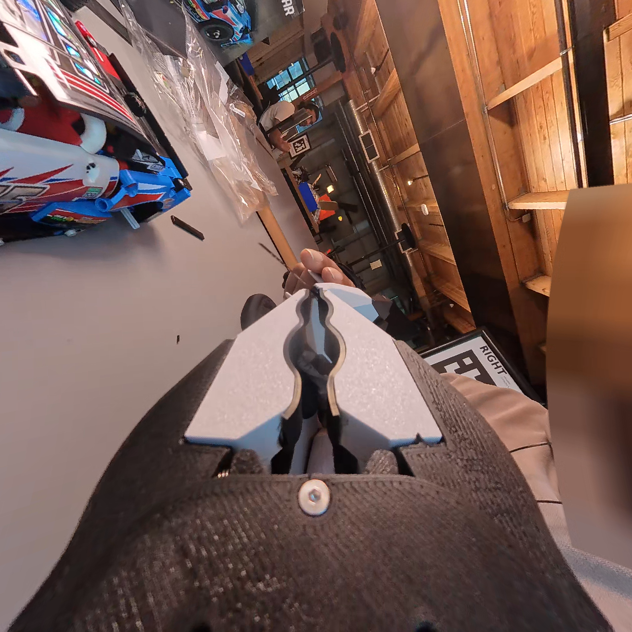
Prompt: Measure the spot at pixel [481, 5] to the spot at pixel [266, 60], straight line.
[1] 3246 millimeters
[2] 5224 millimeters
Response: [1]

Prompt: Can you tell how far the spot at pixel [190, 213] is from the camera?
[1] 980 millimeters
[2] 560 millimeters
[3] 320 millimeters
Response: [3]

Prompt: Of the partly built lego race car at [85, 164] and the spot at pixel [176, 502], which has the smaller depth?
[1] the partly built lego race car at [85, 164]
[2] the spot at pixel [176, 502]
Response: [2]

